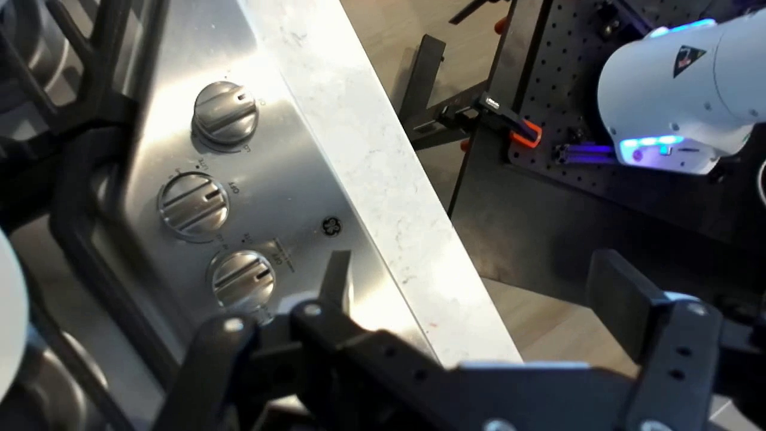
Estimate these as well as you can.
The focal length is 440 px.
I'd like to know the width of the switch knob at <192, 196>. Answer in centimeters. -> 4.3
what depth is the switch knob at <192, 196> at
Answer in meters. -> 0.280
